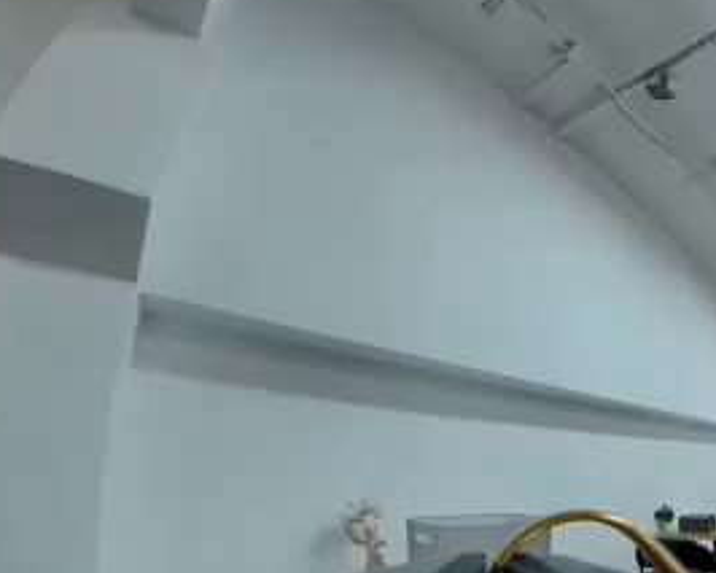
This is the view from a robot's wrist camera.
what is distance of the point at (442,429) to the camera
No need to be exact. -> 137 cm
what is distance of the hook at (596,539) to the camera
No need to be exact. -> 149 cm
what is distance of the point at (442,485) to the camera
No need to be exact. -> 128 cm
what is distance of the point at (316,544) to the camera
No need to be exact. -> 105 cm
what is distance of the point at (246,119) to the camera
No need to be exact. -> 129 cm
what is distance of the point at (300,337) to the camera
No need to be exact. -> 118 cm
